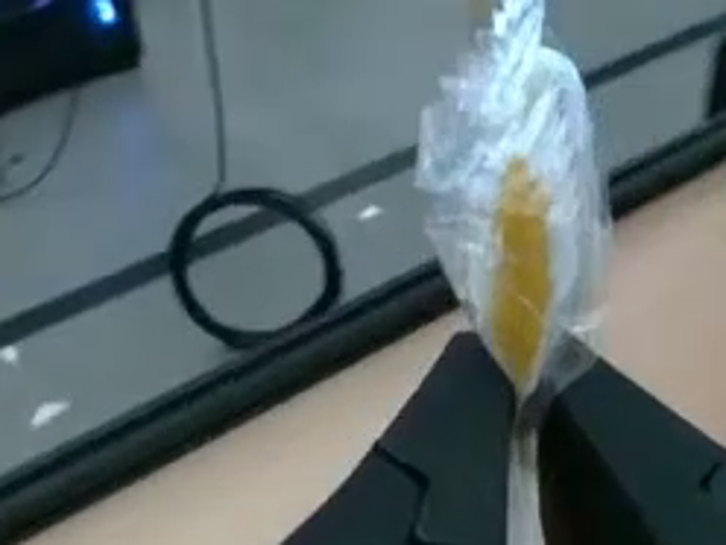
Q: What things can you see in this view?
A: I can see a yellow item in clear plastic wrap, dark gripper fingers, a coiled black cable and part of a black device with a blue light.
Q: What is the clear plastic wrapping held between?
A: The dark gripper fingers.
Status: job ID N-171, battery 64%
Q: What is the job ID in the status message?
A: The job ID is N-171.
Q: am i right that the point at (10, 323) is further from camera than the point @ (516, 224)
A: yes
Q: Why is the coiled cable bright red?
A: It isn't red; the coiled cable is black.
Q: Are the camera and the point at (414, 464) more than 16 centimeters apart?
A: no
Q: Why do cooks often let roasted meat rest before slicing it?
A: Resting helps the meat hold on to its juices, so less runs out when it is cut.
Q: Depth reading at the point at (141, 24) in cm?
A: 269.8 centimeters
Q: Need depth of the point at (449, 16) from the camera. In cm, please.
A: 261.7 centimeters
